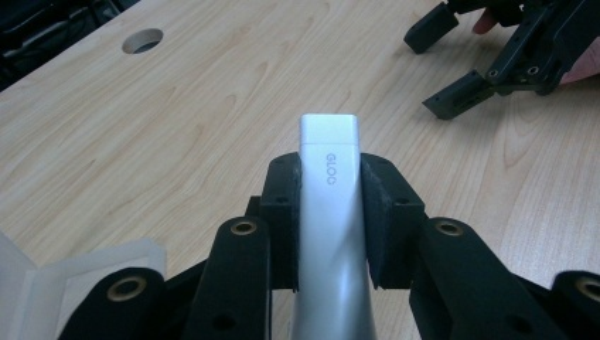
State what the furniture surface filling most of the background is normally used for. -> Working or placing things on
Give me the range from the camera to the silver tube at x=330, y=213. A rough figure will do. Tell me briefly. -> In this image, the depth of the silver tube at x=330, y=213 is roughly 9 centimeters.
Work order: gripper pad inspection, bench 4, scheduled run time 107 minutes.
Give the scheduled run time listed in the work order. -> 107 minutes
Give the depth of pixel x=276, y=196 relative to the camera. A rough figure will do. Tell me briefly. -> Measured from the camera, pixel x=276, y=196 is 8 centimeters away.
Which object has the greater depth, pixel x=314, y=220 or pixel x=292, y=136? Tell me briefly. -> Of pixel x=314, y=220 and pixel x=292, y=136, the one farther from the camera is pixel x=292, y=136.
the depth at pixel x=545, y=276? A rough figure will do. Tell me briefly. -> Relative to the camera, pixel x=545, y=276 sits at a depth of 16 centimeters.
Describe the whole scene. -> A black gripper holds a slim, pale, elongated object upright between its two jaws above a light wood-grain table. Another black gripper reaches in at the upper right, with a bit of a person's hand visible beside it. Part of a white, box-like item sits at the lower left, and there is a round hole in the table near the upper left.
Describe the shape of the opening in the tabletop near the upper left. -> The opening is round, looking oval from this angle.
